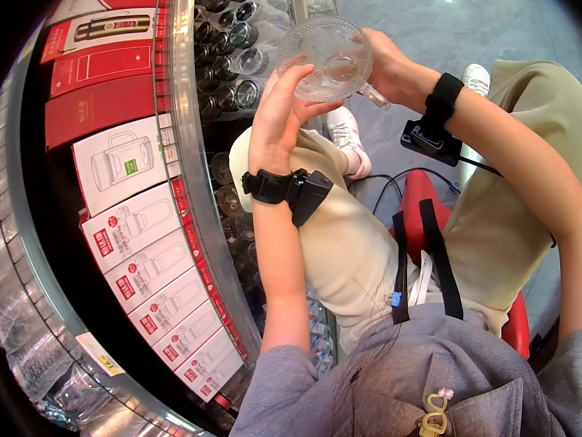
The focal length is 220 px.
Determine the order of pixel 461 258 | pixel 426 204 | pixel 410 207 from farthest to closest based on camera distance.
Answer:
pixel 410 207 → pixel 426 204 → pixel 461 258

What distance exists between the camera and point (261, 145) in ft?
0.716

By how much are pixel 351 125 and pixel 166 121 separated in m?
0.553

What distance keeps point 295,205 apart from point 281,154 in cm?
6.8

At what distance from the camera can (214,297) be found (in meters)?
0.448

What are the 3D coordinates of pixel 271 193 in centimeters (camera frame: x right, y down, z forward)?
(-2.2, -2.7, 24.3)

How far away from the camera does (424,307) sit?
0.976 feet

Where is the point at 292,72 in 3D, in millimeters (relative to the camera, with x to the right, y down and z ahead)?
(-2, -148, 192)

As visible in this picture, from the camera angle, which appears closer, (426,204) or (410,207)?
(426,204)

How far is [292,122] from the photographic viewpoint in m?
0.248

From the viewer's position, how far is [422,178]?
23.93 inches

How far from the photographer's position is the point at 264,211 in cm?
26.1

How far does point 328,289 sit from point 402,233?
0.207 metres

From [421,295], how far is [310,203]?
9.58 inches

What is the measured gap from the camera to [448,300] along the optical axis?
279mm

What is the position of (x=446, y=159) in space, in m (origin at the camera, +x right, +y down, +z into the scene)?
(0.167, -0.069, 0.194)

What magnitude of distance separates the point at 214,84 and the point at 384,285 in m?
0.644

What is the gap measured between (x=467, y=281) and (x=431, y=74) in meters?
0.304

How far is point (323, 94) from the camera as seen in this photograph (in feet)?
0.812

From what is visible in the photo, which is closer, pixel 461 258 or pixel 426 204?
pixel 461 258

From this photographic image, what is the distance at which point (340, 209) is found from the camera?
1.085 ft

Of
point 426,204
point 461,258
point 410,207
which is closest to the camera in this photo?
point 461,258
